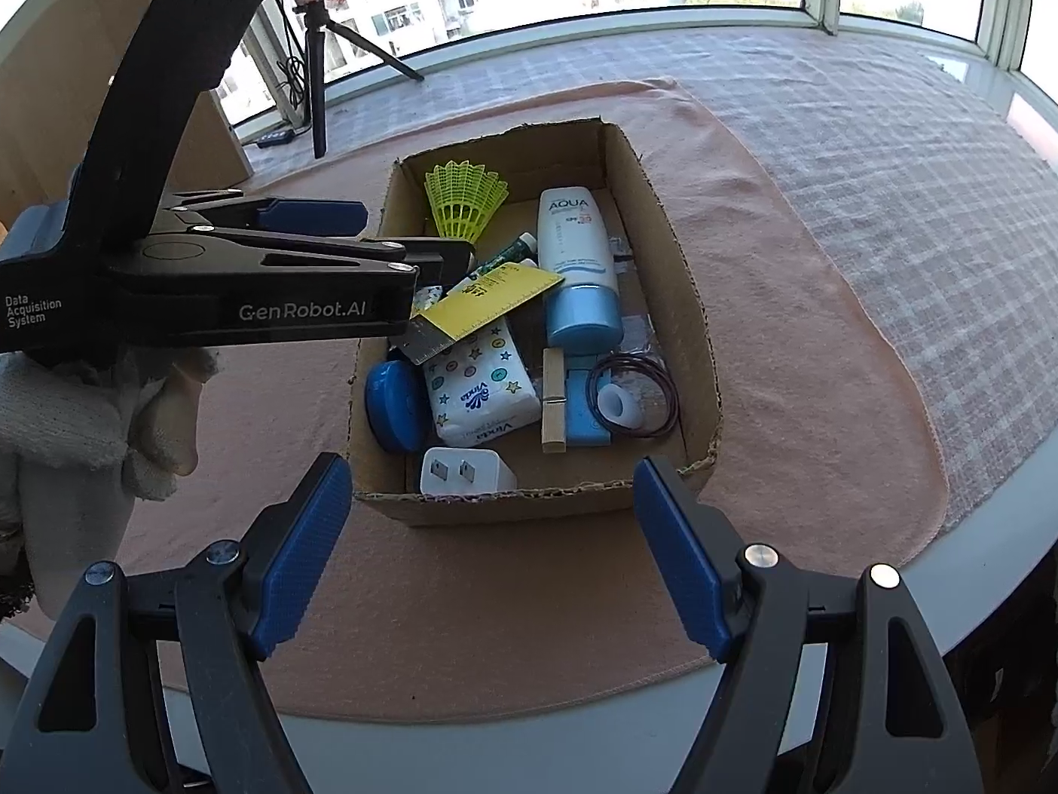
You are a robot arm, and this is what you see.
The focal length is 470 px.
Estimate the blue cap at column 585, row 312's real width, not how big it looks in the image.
~4 centimeters
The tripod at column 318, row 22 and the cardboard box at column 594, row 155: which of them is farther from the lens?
The tripod
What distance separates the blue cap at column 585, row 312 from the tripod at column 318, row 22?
~49 centimeters
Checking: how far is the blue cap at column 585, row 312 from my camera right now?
~25 centimeters
